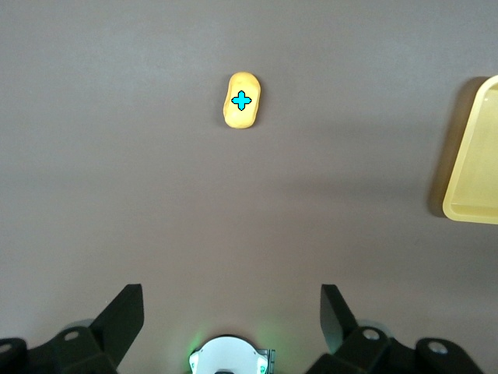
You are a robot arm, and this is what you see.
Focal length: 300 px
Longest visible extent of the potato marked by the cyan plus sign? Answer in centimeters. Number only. 9.3
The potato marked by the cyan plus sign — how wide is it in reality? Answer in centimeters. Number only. 5.8
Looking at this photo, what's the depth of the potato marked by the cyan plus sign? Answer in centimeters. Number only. 49.9
